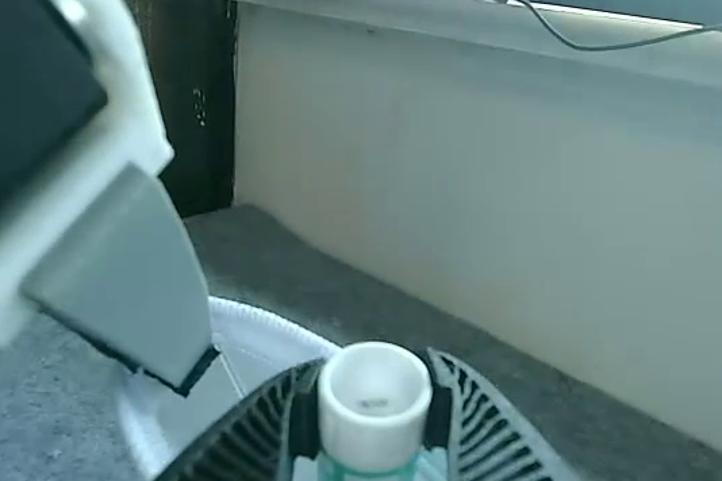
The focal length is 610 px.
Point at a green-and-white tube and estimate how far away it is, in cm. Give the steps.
Position in the image: (375, 385)
Edge pixels: (319, 460), (415, 462)
Size in pixels = √((415 − 319)² + (462 − 460)²) = 96 px
Real size ≈ 1.7 cm
Depth = focal length × real size / size in pixels = 610 × 1.7 / 96 = 10.8 cm
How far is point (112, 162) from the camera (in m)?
0.087
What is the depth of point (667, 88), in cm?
40.8
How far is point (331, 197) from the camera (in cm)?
64.8
